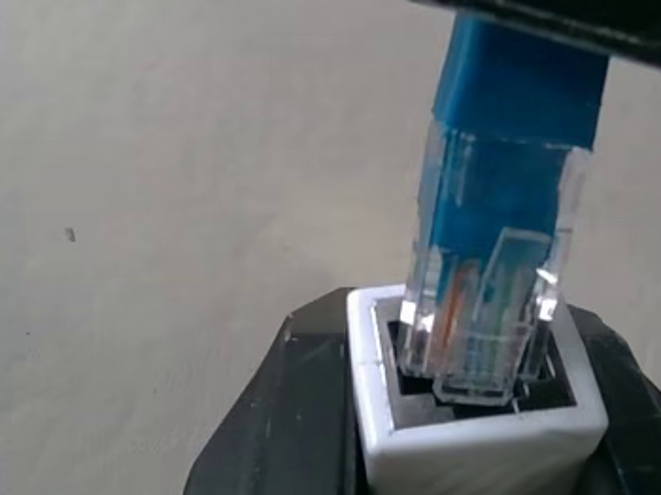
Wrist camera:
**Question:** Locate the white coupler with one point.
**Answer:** 473,444

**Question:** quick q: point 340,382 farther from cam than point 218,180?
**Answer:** Nope

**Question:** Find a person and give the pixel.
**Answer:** Not in the image

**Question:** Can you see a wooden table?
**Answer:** Nope

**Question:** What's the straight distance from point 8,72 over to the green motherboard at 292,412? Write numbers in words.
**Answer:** Green motherboard not visible

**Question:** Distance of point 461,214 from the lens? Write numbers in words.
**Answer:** Six centimetres

